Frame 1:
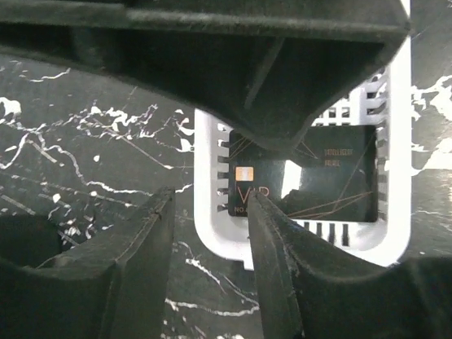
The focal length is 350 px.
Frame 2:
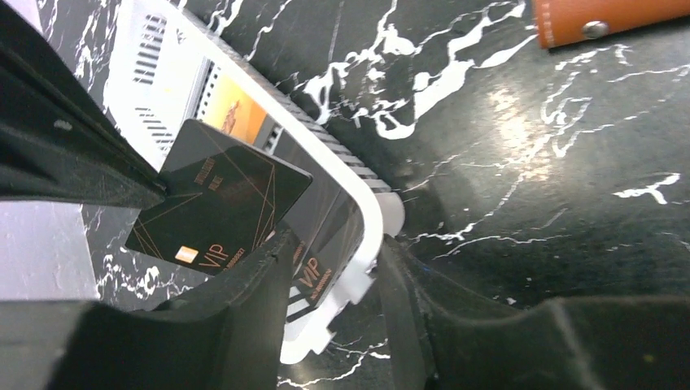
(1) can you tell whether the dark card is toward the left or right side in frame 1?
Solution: right
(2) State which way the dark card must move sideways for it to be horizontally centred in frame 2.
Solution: right
